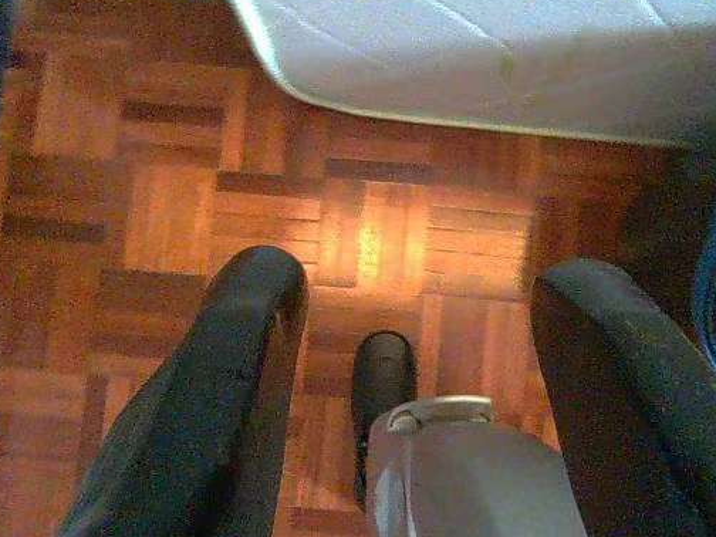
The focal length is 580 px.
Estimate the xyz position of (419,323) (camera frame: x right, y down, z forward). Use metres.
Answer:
(0.072, 0.062, 0.646)

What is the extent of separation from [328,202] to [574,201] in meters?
0.282

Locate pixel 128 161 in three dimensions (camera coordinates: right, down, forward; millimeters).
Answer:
(-262, -124, 661)

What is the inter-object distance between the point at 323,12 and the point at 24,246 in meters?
0.470

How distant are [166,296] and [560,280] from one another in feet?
2.011

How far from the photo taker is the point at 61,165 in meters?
0.666

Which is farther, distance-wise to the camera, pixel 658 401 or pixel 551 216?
pixel 551 216

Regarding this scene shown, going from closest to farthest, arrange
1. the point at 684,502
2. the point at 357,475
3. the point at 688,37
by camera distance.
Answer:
the point at 684,502, the point at 688,37, the point at 357,475

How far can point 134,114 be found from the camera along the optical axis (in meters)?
0.665

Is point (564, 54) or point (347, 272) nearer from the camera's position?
point (564, 54)

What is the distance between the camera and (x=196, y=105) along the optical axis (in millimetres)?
663

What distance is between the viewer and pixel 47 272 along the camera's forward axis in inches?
26.06

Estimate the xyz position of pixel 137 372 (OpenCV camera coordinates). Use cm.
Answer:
(-24.5, 11.6, 64.9)

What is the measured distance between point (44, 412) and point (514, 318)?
0.538 meters

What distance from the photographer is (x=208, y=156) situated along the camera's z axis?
25.99 inches

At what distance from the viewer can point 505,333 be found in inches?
25.31

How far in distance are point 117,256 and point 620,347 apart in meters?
0.662

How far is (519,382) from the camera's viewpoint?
64.0cm

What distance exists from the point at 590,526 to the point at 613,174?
62.9 cm

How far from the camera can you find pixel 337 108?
62.4cm

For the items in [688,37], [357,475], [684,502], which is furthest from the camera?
[357,475]

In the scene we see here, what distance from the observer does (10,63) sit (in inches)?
26.88
